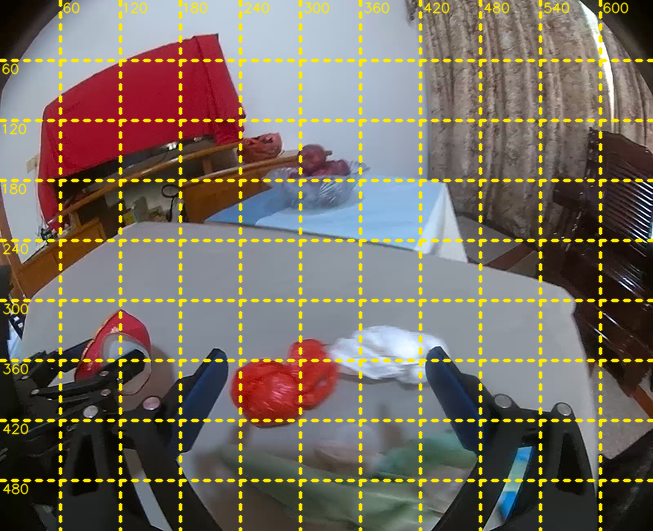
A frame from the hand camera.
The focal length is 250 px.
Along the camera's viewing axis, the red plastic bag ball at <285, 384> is 15.9 centimetres out.
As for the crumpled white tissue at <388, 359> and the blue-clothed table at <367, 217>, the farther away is the blue-clothed table.
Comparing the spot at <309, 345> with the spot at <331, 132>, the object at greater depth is the spot at <331, 132>.
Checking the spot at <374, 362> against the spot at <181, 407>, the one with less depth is the spot at <181, 407>.
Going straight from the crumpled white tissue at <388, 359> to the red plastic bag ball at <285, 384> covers 7.6 centimetres.
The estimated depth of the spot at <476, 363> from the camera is 19.0 centimetres.
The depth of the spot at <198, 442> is 14.9 centimetres.
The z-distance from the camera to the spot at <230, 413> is 17.5 centimetres.
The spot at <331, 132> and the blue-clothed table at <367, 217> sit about 148.3 centimetres from each other.
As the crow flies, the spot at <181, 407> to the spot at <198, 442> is 13.3 centimetres.
